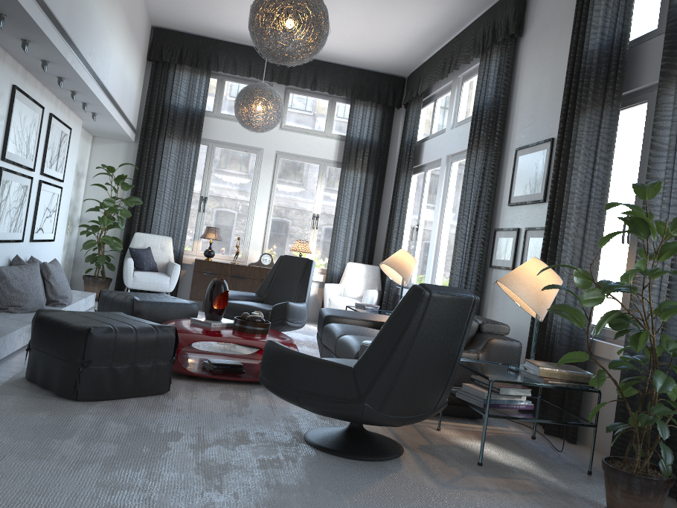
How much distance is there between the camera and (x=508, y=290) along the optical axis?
3.69 m

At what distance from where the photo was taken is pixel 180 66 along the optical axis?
798cm

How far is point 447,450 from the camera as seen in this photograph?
328 centimetres

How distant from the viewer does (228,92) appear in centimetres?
824

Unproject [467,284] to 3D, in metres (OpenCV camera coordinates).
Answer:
(1.09, 0.26, 5.55)

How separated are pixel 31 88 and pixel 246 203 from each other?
11.8 feet

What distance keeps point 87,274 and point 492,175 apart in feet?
16.6

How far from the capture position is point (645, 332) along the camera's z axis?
2493 mm

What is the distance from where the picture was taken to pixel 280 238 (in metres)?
8.40

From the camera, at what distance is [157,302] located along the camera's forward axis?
4895 mm

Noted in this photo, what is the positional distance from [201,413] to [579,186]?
256cm

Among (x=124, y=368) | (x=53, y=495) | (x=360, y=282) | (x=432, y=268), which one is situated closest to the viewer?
(x=53, y=495)

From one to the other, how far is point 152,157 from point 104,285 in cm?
164

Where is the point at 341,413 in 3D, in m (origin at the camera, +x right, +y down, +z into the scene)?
(0.01, 0.67, 2.78)

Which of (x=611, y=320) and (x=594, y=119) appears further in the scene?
(x=594, y=119)

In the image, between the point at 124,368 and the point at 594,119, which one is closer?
the point at 124,368

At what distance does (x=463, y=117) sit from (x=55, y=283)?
4.15m

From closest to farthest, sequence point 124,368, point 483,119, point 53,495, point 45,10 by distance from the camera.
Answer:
point 53,495 → point 124,368 → point 45,10 → point 483,119

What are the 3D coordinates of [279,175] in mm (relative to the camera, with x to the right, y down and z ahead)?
(-751, -994, 8385)

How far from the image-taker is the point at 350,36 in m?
7.24

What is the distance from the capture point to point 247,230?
27.2 ft

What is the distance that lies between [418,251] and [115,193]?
3.51 meters
